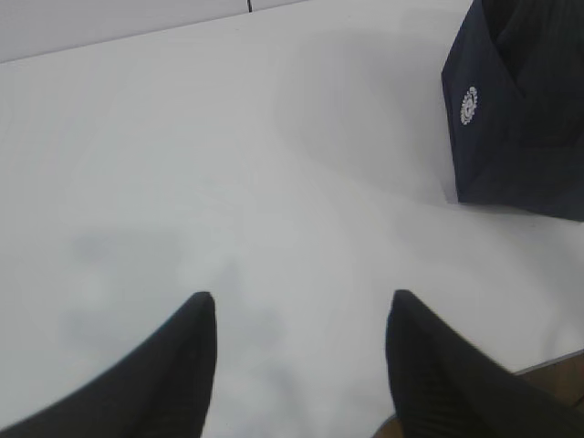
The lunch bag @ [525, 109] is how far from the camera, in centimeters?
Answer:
Roughly 34.2cm.
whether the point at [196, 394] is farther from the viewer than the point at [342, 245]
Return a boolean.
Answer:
false
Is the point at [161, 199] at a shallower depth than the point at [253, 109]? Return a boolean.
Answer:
true
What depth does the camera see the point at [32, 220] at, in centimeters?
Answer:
I'd estimate 48.3cm.
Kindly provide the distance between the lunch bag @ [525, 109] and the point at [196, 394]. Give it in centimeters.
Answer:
The distance is about 33.2cm.
